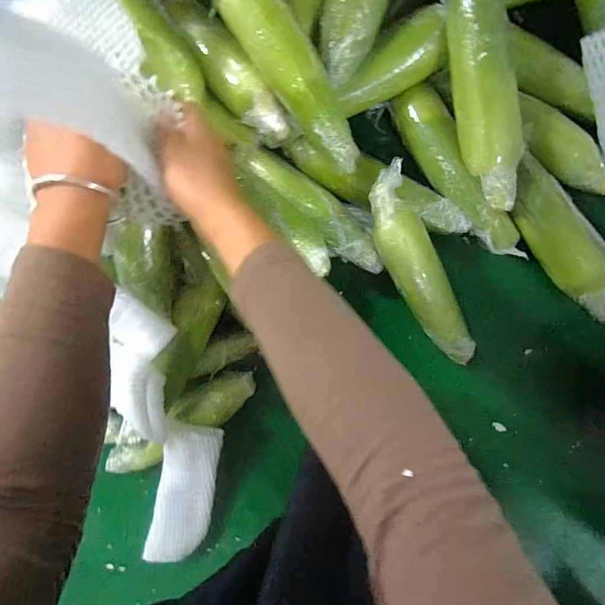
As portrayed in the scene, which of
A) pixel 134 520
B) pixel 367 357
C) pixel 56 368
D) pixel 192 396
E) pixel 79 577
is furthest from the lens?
pixel 134 520

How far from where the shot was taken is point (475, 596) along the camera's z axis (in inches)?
6.30

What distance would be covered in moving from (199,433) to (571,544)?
0.480 meters

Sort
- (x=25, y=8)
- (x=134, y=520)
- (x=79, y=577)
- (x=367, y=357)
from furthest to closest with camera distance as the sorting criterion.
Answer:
(x=134, y=520), (x=79, y=577), (x=25, y=8), (x=367, y=357)

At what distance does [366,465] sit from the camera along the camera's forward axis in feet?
0.646

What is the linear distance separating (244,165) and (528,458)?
19.56 inches

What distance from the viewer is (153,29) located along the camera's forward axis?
0.362 m

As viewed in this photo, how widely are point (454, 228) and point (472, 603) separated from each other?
0.345 metres

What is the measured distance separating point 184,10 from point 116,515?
665 millimetres

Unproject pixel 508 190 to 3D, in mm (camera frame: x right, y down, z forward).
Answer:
(210, -113, 370)

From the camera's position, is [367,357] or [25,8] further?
[25,8]

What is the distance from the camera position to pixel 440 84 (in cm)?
38.4

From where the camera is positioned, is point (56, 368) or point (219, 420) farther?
point (219, 420)

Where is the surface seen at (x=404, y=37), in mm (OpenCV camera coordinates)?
(99, -252, 355)

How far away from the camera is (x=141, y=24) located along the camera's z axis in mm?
357

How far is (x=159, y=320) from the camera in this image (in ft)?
1.327

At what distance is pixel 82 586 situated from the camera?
55.0 centimetres

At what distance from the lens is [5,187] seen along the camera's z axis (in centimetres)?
36.0

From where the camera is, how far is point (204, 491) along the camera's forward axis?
50.0 centimetres

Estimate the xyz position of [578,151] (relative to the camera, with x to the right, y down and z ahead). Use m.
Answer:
(0.289, -0.157, 0.375)

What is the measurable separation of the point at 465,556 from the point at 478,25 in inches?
15.27

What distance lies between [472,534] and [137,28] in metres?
0.458
